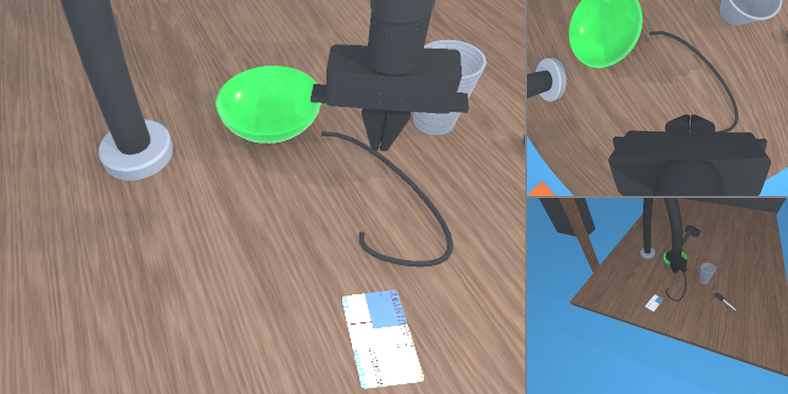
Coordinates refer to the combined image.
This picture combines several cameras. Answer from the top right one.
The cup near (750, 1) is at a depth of 196 mm.
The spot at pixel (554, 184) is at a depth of 1833 mm.
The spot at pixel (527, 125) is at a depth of 371 mm.
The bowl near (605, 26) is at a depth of 266 mm.
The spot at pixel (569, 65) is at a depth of 301 mm.
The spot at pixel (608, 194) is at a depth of 370 mm.
